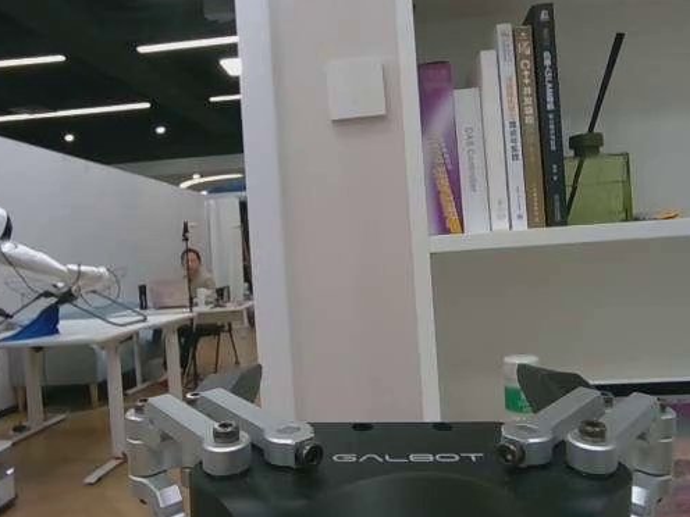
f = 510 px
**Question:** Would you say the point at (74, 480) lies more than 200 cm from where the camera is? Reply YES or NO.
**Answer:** YES.

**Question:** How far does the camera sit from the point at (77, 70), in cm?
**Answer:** 590.7

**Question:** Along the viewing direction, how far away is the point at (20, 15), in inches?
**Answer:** 190.9

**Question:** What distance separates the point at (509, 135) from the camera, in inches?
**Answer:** 23.8

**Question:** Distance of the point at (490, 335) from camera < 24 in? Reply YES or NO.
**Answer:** NO.

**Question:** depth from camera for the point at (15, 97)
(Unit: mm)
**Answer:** 5867

